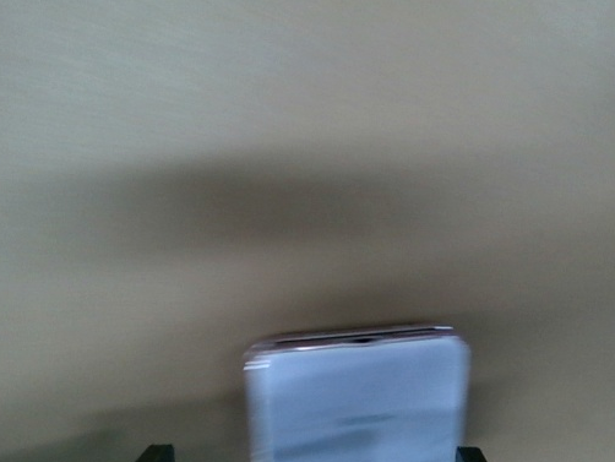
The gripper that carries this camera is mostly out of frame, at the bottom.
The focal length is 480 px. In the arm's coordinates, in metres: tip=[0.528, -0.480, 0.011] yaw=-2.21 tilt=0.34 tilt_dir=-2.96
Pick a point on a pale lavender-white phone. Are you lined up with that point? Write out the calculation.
Pale lavender-white phone: pixel (360, 450)
Where the gripper would land: (315, 456)
Error right in the image ≈ 0.016 m
Error up in the image ≈ 0.002 m
Image right, in the arm's axes = (cos(yaw), sin(yaw)) = (cos(-2.21), sin(-2.21)) = (-0.597, -0.803)
Image up, in the arm's axes = (-sin(yaw), cos(yaw)) = (0.803, -0.597)
Move = error right · image right + error up · image up = 0.016 · (-0.597, -0.803) + 0.002 · (0.803, -0.597) = (-0.008, -0.014) m
Goal = tip + move = (0.528, -0.480) + (-0.008, -0.014) = (0.520, -0.494) m
Distance to move = √((-0.008)² + (-0.014)²) = 0.016 m
Lined up (within 0.02 m)? 0.016 < 0.02, so yes
